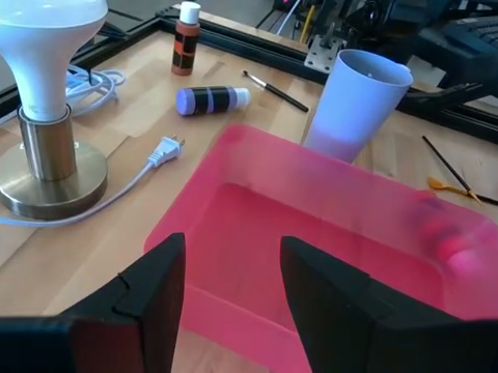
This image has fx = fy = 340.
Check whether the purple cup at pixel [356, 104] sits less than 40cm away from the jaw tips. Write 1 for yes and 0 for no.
1

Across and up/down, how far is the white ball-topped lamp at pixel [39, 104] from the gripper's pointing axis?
13.1cm left, 3.1cm up

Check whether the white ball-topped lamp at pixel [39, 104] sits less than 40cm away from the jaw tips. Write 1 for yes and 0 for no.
1

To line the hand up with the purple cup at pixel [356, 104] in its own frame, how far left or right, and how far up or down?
14.2cm right, 2.2cm up

